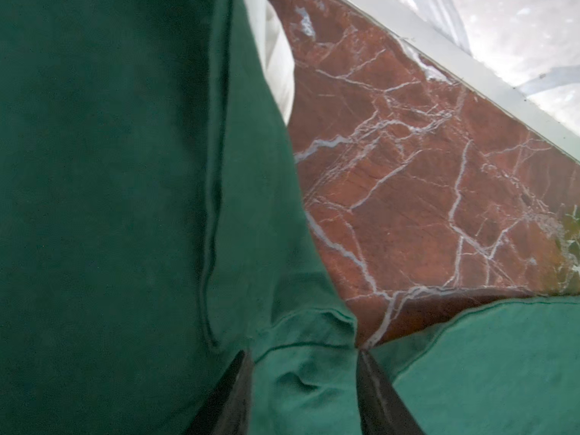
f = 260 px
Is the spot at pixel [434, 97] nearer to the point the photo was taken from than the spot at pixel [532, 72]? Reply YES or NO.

YES

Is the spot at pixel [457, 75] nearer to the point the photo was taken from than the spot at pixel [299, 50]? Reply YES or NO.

NO

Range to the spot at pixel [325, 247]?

136 mm

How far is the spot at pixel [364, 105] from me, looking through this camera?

142 mm

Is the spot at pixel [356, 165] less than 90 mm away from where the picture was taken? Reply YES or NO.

NO

